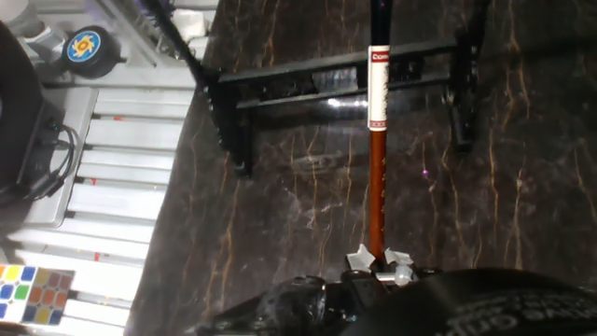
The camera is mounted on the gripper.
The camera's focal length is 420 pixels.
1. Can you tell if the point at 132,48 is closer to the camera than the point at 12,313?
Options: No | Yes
No
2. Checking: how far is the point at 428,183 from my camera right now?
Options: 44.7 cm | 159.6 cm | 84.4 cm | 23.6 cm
44.7 cm
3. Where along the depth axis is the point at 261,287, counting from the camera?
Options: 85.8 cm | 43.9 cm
43.9 cm
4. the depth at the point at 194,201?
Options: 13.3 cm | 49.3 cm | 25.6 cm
49.3 cm
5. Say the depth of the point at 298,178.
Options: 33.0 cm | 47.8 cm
47.8 cm
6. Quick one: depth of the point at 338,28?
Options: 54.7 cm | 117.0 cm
54.7 cm
